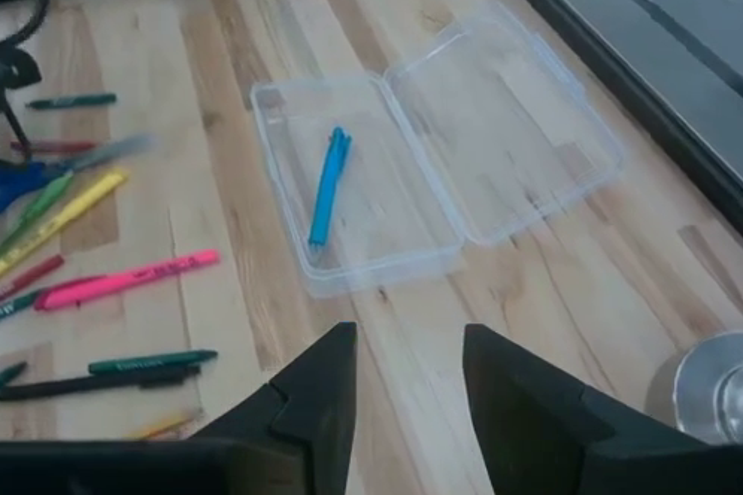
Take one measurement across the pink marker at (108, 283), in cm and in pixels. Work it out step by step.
Actual span ≈ 13.7 cm
Opposite edges: (36, 302), (219, 256)
Span in the image = √((219 − 36)² + (302 − 256)²) = 189 px
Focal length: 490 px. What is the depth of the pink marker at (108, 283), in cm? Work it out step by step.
Distance = focal length × actual span ÷ span in the image = 490 × 13.7 ÷ 189 = 35.5 cm
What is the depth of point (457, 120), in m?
0.48
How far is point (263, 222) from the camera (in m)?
0.41
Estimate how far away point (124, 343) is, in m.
0.35
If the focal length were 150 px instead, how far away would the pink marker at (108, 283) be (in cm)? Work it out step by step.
Distance = focal length × actual span ÷ span in the image = 150 × 13.7 ÷ 189 = 10.9 cm
